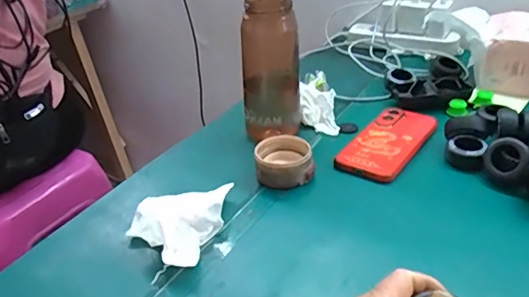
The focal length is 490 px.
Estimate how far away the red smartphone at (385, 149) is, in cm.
63.5
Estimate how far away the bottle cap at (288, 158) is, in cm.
59.1
